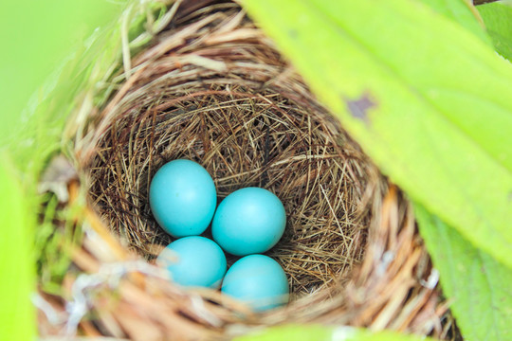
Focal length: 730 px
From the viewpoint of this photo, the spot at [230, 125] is 22.4 centimetres away.
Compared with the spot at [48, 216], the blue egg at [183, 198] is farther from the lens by 4.7 centimetres.
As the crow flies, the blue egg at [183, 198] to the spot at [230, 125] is 2.9 centimetres.
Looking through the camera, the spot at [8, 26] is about 12.0 centimetres away.
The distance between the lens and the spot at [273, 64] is 19.3 centimetres.
